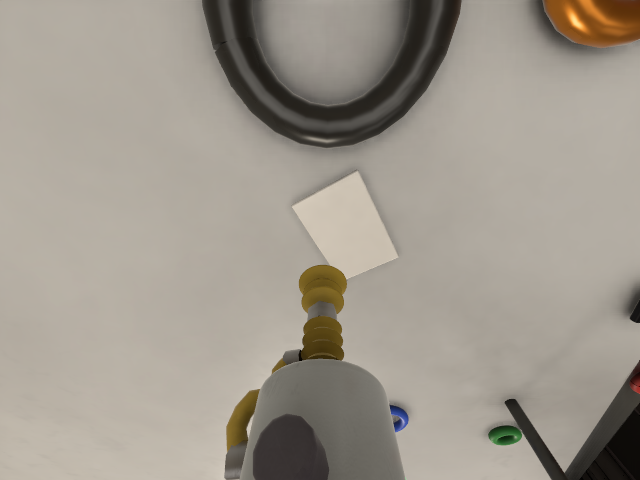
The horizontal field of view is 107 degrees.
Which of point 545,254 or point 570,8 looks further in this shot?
point 545,254

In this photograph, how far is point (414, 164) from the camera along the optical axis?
17.7 centimetres

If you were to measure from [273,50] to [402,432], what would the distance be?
0.519m

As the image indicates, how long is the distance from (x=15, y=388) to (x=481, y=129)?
637 millimetres

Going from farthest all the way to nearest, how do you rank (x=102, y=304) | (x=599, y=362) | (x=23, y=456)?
(x=23, y=456)
(x=599, y=362)
(x=102, y=304)

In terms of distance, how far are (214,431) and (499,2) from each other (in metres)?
0.588

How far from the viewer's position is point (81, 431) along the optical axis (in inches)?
15.63

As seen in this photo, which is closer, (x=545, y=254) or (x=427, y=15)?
(x=427, y=15)

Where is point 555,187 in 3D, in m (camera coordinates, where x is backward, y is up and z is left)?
(-0.185, 0.041, -0.184)

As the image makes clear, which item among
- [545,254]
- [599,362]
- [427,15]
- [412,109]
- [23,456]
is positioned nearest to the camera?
[427,15]

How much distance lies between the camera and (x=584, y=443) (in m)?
0.415

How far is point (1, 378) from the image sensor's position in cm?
32.3

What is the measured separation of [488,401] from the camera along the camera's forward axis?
337 millimetres

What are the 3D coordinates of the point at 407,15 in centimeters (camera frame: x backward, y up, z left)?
(-13.7, 12.9, -5.0)

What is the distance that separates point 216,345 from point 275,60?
11.43 inches

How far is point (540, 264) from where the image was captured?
0.221m

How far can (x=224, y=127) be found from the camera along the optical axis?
0.546 feet

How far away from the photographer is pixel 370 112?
0.139m

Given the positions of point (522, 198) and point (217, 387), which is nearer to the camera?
point (522, 198)

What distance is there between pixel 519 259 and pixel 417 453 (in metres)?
0.419

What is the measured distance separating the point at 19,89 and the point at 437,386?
49.3 cm

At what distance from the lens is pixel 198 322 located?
0.264 meters

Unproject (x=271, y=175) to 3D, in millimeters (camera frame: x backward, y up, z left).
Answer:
(-183, 50, 37)
